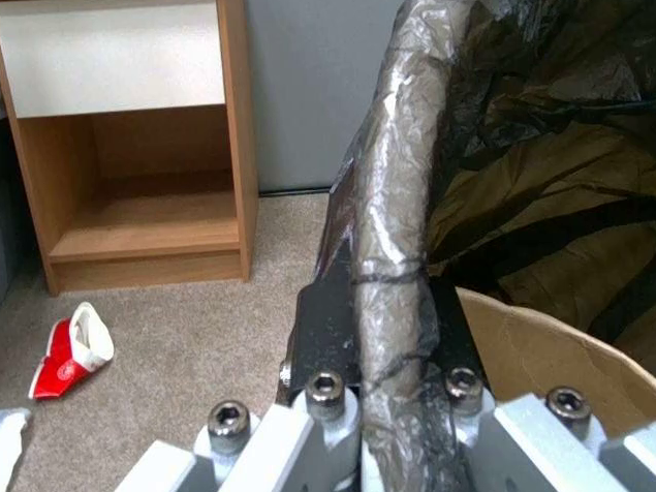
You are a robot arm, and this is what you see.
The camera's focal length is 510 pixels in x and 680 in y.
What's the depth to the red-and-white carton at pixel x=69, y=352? 78.4 centimetres
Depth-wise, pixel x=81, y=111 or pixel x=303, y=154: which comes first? Pixel x=81, y=111
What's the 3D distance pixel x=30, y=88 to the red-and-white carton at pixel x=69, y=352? 32.6 centimetres
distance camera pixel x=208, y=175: 116.1 centimetres
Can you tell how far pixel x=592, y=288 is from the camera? 23.4 centimetres
